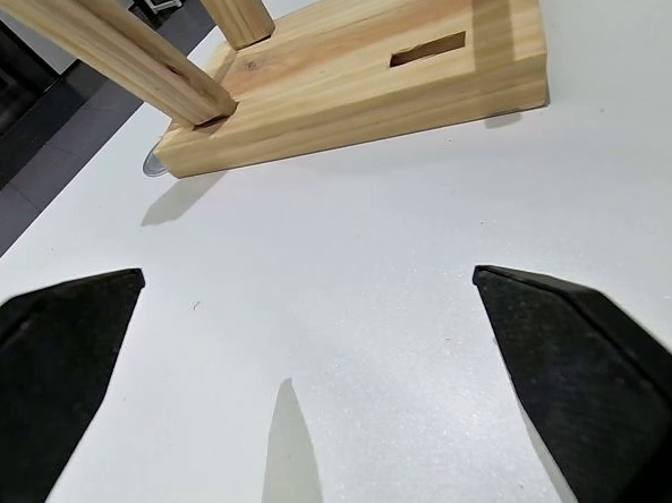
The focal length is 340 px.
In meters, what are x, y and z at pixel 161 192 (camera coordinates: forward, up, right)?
(0.285, 0.049, -0.145)

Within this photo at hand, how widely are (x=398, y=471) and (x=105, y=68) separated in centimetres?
24.2

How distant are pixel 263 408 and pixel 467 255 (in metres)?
0.10

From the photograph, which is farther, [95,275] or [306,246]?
[306,246]

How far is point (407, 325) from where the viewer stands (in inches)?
5.18

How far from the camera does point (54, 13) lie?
162 mm

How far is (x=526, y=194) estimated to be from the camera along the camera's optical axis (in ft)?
0.47

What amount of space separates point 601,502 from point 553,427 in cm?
1.3

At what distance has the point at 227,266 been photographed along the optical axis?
0.647 ft

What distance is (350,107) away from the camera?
18.3cm

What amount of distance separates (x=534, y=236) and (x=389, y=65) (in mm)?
117

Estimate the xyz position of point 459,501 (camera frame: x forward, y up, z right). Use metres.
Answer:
(0.095, -0.071, 0.035)

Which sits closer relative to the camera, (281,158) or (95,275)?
(95,275)

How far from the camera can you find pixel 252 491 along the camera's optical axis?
121 millimetres

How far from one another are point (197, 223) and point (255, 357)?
0.12 meters

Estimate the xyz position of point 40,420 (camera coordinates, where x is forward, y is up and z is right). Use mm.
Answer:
(60, -31, -54)

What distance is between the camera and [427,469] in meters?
0.10

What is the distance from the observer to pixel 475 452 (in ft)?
0.33

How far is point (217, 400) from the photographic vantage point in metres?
0.15

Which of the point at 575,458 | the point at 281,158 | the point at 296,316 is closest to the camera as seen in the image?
the point at 575,458

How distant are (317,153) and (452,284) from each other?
0.406 feet

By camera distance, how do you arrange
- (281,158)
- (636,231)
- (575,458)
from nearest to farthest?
(575,458), (636,231), (281,158)

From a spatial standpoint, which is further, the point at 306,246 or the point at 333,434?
the point at 306,246
